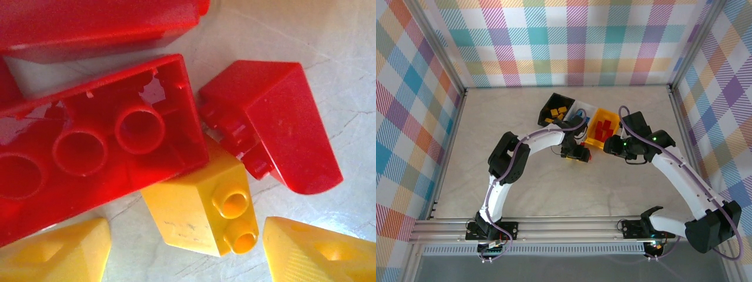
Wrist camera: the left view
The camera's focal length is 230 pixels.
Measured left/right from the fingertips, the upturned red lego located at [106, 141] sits 21mm left.
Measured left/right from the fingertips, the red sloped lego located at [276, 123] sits 24mm right.
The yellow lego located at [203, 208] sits 30mm from the gripper's fingertips.
